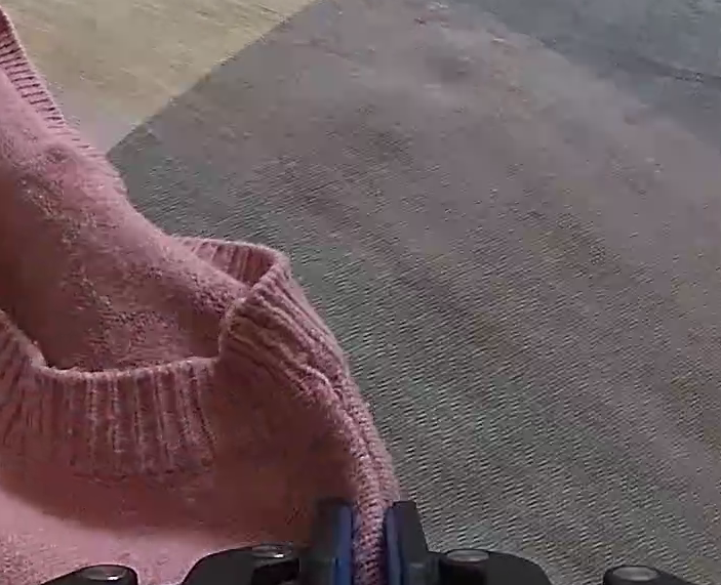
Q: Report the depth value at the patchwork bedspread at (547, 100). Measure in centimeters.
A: 25.3 centimeters
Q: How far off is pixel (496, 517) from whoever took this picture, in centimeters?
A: 17.7 centimeters
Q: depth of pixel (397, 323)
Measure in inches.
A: 8.0 inches
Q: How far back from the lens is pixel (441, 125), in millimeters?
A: 241 millimeters
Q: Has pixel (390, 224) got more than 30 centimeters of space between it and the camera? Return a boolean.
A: False
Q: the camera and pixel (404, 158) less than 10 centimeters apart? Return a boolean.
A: False
